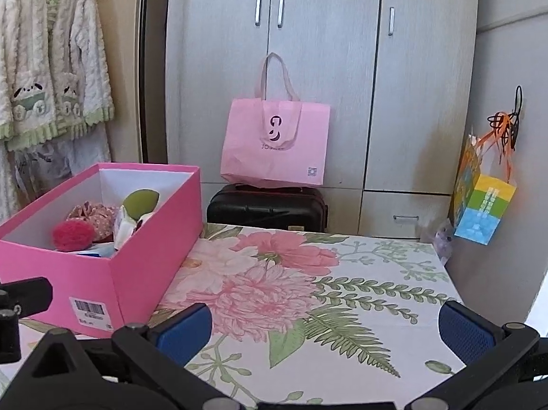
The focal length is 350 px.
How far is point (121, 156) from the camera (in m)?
1.246
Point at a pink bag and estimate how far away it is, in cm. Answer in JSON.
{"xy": [275, 143], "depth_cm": 103.4}
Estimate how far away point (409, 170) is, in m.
1.218
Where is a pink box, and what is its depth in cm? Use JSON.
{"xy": [125, 284], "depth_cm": 30.4}
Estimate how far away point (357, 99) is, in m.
1.102
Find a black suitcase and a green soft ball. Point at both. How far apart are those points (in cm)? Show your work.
Black suitcase: pixel (238, 205), depth ≈ 102.0 cm
Green soft ball: pixel (141, 201), depth ≈ 44.2 cm
Offset across the image ≈ 2.6 cm
Depth offset = 102.0 − 44.2 = 57.8 cm
Total distance = √(offset across the image² + depth offset²) = √(2.6² + 57.8²) = 57.9 cm
